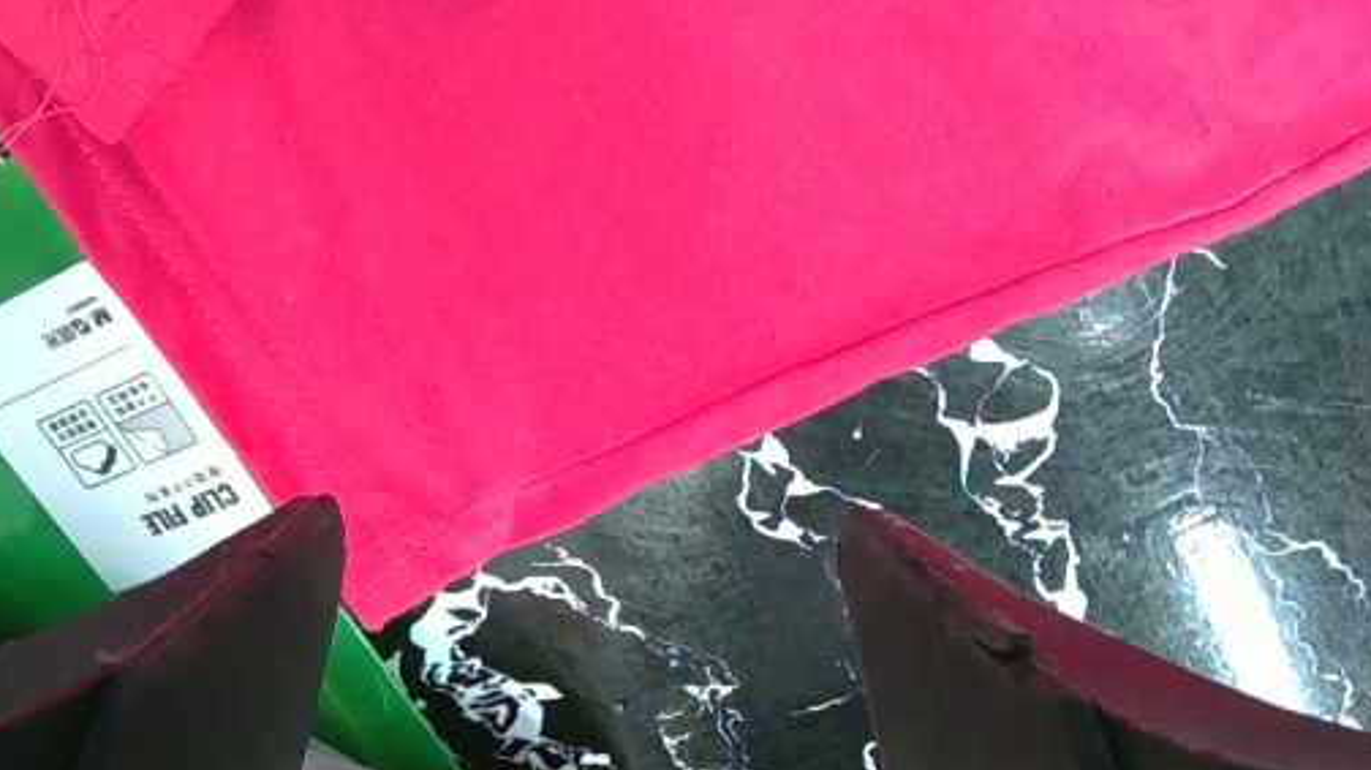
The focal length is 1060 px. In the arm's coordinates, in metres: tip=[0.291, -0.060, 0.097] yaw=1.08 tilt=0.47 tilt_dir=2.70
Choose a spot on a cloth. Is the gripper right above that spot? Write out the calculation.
Cloth: at (537, 110)
Going straight down, the gripper lands at: (607, 328)
Error right in the picture ≈ -0.015 m
Error up in the picture ≈ 0.047 m
Picture right, in the arm's axes = (cos(yaw), sin(yaw)) = (cos(1.08), sin(1.08)) = (0.471, 0.882)
Picture up, in the arm's axes = (-sin(yaw), cos(yaw)) = (-0.882, 0.471)
Move = error right * picture right + error up * picture up = -0.015 * (0.471, 0.882) + 0.047 * (-0.882, 0.471) = (-0.049, 0.009) m
Target = tip + move = (0.291, -0.060) + (-0.049, 0.009) = (0.242, -0.051) m
Distance to move = sqrt((-0.049)^2 + 0.009^2) = 0.050 m
Lined up (within 0.02 m)? 0.050 >= 0.02, so no
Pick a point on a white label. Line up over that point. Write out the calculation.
White label: at (53, 371)
Going straight down, the gripper lands at: (607, 328)
Error right in the picture ≈ -0.118 m
Error up in the picture ≈ -0.008 m
Picture right, in the arm's axes = (cos(yaw), sin(yaw)) = (cos(1.08), sin(1.08)) = (0.471, 0.882)
Picture up, in the arm's axes = (-sin(yaw), cos(yaw)) = (-0.882, 0.471)
Move = error right * picture right + error up * picture up = -0.118 * (0.471, 0.882) + (-0.008) * (-0.882, 0.471) = (-0.049, -0.108) m
Target = tip + move = (0.291, -0.060) + (-0.049, -0.108) = (0.242, -0.168) m
Distance to move = sqrt((-0.049)^2 + (-0.108)^2) = 0.119 m
Lined up already (within 0.02 m)? 0.119 >= 0.02, so no
